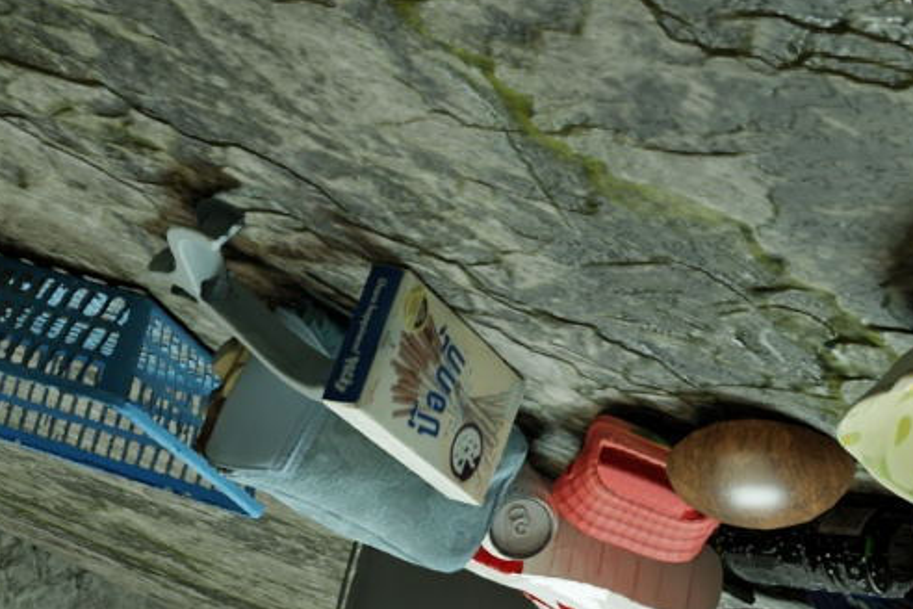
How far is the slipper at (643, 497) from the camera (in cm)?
108.9
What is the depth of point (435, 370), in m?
0.931
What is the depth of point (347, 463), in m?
0.989
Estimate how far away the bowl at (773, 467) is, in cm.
95.0
